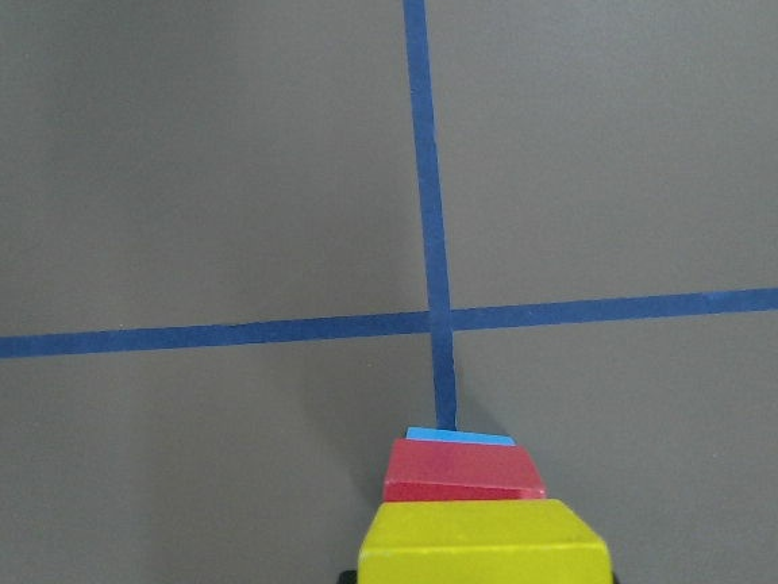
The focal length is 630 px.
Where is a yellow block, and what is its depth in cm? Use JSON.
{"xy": [449, 542], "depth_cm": 14.8}
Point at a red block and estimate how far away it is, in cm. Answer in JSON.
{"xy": [424, 469], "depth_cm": 21.2}
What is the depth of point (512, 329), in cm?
28.8
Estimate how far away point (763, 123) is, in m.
0.286
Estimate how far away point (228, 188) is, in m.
0.292
